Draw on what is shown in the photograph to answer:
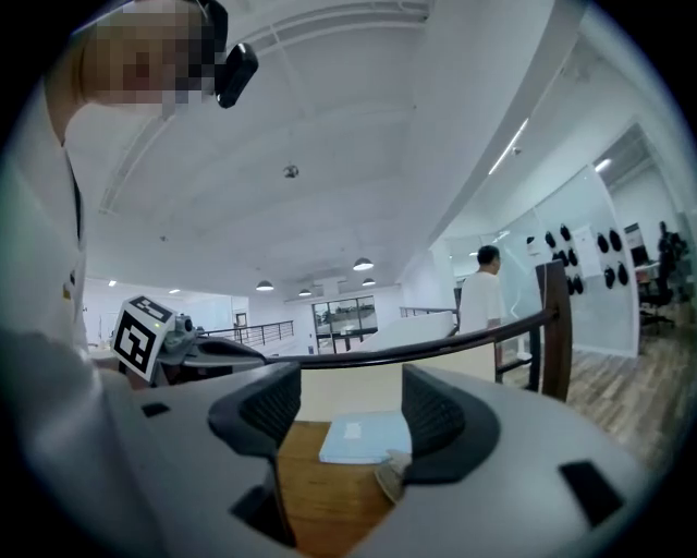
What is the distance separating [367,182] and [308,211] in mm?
1488

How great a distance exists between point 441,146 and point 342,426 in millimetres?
2379

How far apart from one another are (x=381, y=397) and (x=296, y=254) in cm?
544.5

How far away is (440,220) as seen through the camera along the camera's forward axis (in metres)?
1.928

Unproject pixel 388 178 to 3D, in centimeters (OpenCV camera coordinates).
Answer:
(78.3, -206.0, 292.0)

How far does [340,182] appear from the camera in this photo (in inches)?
114.28

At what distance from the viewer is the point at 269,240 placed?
14.458 ft

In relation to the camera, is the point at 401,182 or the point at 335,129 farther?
the point at 401,182

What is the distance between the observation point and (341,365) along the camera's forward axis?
0.663 meters

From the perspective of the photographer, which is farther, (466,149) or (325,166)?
(325,166)

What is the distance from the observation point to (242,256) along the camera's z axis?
4.927 meters

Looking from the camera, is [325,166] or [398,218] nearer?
[325,166]

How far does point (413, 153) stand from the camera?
2040mm

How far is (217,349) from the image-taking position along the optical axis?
0.194 m

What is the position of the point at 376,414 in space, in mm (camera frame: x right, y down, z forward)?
(114, 557, 571)

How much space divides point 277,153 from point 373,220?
288.9cm

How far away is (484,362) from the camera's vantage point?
55.0 centimetres

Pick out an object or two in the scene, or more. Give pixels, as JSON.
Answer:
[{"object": "case", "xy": [390, 477]}, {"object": "laptop", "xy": [359, 436]}]
